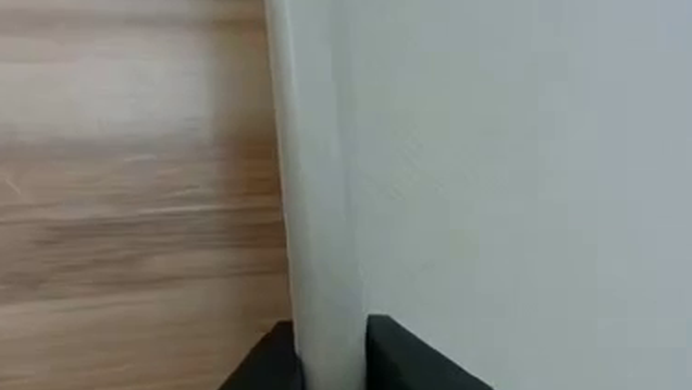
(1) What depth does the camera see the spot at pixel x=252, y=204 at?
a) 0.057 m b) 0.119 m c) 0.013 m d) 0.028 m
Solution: b
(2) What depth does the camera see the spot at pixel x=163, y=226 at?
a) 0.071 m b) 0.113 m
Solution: b
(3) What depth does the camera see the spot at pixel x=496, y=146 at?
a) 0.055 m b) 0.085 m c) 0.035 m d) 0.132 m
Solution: d
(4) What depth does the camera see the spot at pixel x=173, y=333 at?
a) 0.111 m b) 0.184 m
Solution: a
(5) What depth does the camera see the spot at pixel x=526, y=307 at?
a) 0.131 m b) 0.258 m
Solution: a
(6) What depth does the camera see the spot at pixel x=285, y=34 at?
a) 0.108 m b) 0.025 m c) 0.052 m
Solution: a
